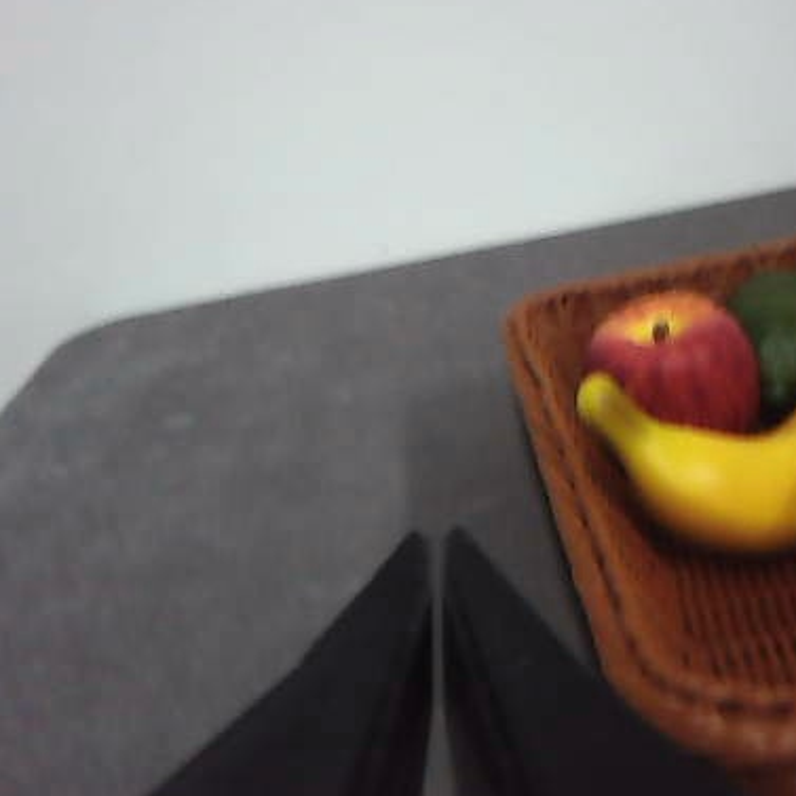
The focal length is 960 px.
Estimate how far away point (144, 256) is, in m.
0.73
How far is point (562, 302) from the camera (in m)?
0.47
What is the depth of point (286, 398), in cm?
56.5
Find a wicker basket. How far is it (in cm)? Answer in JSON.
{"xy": [748, 655], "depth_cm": 30.3}
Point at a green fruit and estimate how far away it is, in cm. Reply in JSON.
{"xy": [790, 311], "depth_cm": 40.7}
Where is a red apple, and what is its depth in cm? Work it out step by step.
Pixel: (678, 353)
Endpoints: (593, 338), (756, 371)
Apparent size = √((756 - 593)² + (371 - 338)²) = 166 px
Real size ≈ 6.3 cm
Distance = focal length × real size / apparent size = 960 × 6.3 / 166 = 36.4 cm
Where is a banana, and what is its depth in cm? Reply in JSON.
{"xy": [733, 495], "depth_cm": 31.3}
